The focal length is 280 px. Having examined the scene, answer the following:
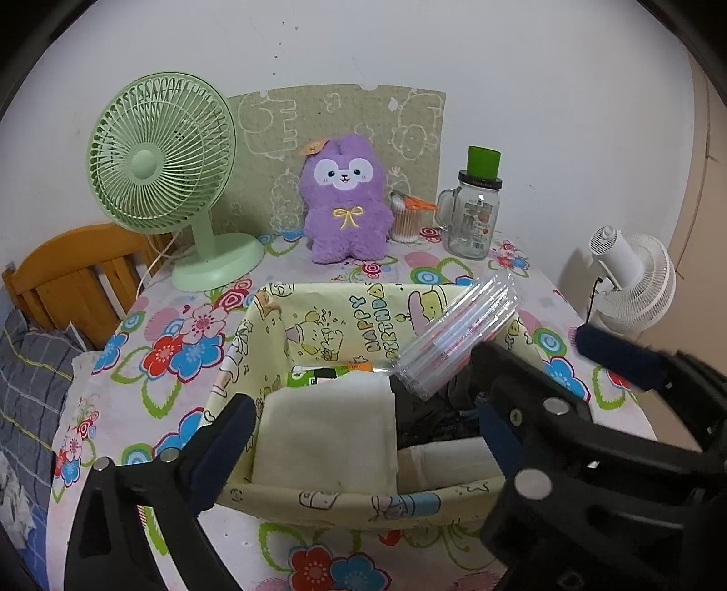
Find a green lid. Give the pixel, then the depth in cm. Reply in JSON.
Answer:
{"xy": [484, 163], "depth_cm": 34.4}

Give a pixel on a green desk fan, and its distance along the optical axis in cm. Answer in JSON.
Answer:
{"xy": [164, 172], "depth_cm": 21.8}

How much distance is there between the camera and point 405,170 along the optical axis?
0.47m

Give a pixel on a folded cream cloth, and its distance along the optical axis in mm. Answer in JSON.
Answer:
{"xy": [327, 431], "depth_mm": 141}

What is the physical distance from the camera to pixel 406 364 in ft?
0.61

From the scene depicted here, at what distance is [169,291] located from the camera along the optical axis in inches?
14.54

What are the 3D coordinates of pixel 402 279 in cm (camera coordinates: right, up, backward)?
(5.0, 5.3, -38.9)

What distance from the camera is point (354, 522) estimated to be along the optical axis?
0.307ft

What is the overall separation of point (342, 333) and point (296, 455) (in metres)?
0.11

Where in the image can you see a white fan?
(636,282)

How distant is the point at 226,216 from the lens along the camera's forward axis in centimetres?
47.6

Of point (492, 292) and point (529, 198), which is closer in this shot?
point (492, 292)

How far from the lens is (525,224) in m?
0.56

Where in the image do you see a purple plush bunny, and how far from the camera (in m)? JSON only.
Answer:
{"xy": [347, 204], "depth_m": 0.380}

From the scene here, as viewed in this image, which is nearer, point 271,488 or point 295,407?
point 271,488

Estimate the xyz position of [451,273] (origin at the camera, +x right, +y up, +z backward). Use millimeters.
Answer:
(128, 66, -404)

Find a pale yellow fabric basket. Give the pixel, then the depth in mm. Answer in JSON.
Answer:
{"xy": [327, 309], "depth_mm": 211}

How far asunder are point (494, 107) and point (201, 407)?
656mm

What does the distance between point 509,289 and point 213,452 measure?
188 mm

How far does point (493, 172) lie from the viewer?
0.35m

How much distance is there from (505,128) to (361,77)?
0.29 meters

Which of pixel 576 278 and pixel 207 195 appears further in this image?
pixel 576 278

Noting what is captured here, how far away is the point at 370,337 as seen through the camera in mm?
226
